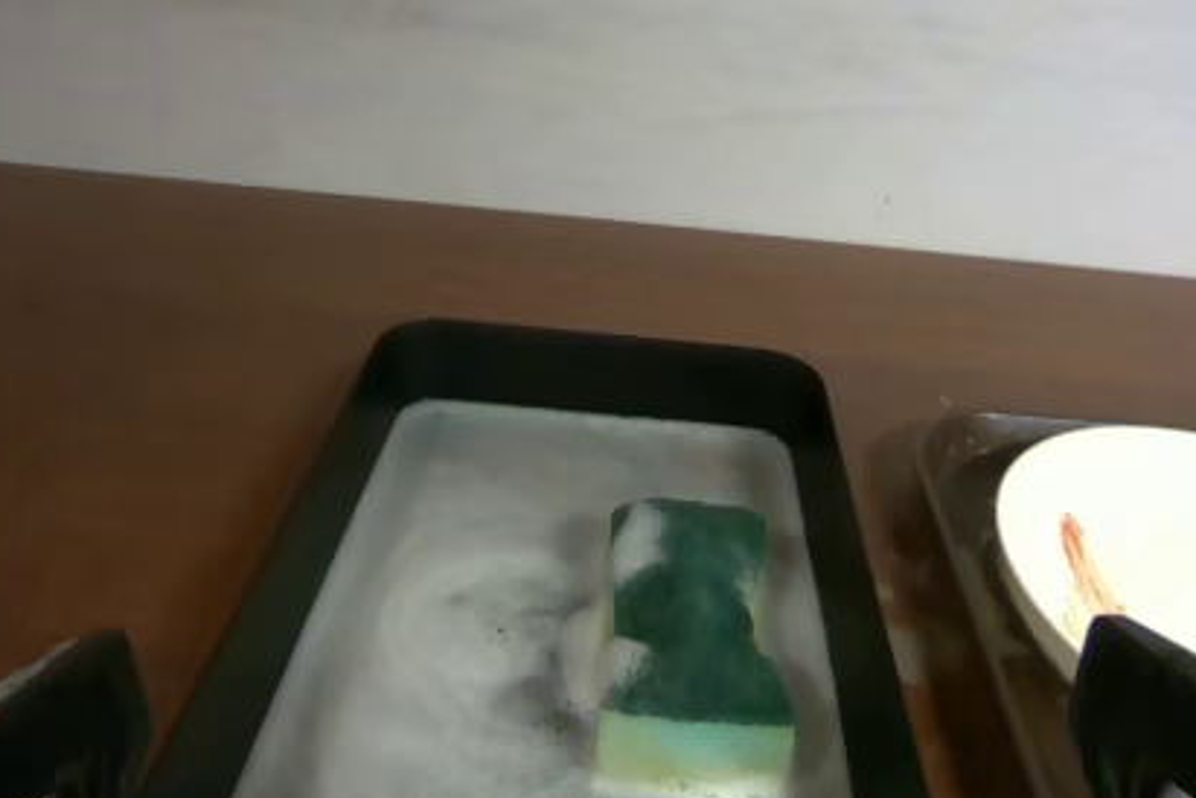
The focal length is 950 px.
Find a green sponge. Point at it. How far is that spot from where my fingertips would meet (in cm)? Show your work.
Where the fingertips would meet: at (606, 674), depth ~ 9.5 cm
Green sponge: at (694, 735), depth ~ 25.5 cm
Forward = object depth - fingertip depth = 25.5 - 9.5 = 16.0 cm
Right of the fingertips ~ 2.2 cm
Down from the fingertips ~ 7.3 cm
Total distance = sqrt(forward**2 + right**2 + down**2) = sqrt(16.0**2 + 2.2**2 + 7.3**2) = 17.7 cm
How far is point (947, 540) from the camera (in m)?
0.358
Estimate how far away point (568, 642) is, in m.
0.310
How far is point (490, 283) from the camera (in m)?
0.535
